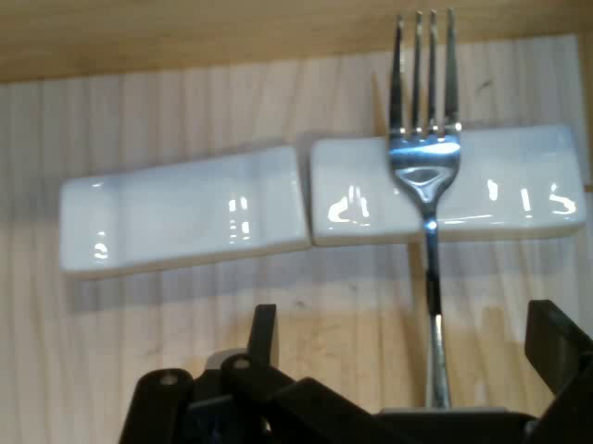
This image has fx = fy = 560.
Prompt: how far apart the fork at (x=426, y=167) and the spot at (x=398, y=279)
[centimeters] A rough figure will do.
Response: 5 cm.

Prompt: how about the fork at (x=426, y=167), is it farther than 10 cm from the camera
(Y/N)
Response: Y.

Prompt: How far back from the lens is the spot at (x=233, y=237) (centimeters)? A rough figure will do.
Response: 23 cm.

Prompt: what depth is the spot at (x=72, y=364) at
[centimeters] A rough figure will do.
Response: 25 cm.

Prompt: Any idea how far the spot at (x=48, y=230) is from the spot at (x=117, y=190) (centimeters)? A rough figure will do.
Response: 5 cm.

